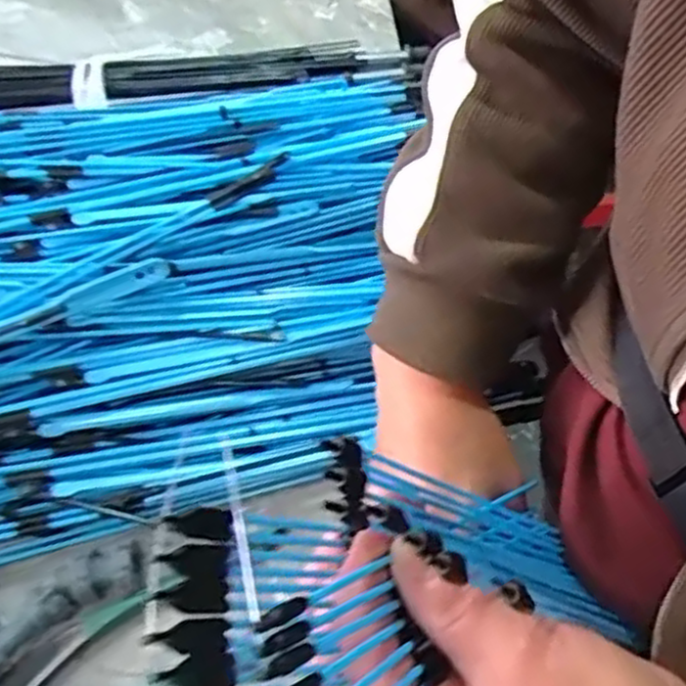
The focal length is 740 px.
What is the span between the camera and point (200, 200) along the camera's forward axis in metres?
0.398

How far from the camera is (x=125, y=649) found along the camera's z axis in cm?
36.9

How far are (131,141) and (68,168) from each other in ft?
0.117

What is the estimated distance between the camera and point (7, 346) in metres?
0.382

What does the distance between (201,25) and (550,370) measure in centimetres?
41.0

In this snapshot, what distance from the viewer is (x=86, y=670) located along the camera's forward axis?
0.369 m

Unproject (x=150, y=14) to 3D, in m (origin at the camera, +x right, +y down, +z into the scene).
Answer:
(-0.153, -0.270, 0.613)

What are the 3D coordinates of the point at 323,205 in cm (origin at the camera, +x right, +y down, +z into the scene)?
(-0.8, -7.4, 39.6)

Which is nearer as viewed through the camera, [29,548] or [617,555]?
[617,555]

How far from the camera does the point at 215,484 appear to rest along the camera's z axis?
0.387 m

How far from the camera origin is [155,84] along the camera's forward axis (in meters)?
0.497

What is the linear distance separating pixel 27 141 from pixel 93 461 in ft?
0.610

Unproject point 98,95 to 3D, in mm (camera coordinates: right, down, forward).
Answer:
(-155, -163, 499)

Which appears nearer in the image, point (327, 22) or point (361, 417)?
point (361, 417)

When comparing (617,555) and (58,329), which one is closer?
(617,555)

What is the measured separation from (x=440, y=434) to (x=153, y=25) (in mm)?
456

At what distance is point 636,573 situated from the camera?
286mm

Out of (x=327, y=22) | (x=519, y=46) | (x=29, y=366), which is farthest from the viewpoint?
(x=327, y=22)

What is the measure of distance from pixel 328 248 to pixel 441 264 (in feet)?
0.362

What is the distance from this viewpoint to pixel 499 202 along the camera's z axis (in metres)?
0.297

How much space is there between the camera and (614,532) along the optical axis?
0.295 m

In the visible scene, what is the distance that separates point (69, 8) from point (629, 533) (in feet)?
1.953

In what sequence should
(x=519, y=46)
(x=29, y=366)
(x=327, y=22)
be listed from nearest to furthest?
(x=519, y=46), (x=29, y=366), (x=327, y=22)
